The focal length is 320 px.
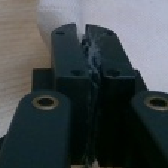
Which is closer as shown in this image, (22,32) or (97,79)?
(97,79)

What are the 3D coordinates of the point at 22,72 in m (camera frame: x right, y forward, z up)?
(-0.027, 0.141, 0.005)

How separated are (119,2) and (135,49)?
2.9cm

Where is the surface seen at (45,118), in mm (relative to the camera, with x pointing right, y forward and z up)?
(-8, 70, -7)

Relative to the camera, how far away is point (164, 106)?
0.254 ft

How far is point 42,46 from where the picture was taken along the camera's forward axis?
0.150 meters

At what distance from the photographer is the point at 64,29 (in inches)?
4.00

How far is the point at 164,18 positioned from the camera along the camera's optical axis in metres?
0.153

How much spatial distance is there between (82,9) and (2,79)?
0.150ft

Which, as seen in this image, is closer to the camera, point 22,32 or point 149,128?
point 149,128

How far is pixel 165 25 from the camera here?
5.93 inches

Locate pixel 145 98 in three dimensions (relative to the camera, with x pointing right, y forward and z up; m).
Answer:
(0.014, 0.078, -0.003)

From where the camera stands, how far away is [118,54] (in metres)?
0.092

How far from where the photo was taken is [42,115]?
0.071 meters

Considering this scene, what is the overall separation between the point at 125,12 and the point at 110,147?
0.076m

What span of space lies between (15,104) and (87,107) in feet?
0.188

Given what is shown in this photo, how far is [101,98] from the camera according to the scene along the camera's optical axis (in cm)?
8.4

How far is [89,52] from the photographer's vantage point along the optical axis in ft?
0.312

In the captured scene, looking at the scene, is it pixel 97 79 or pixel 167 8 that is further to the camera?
pixel 167 8

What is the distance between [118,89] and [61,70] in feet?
0.049
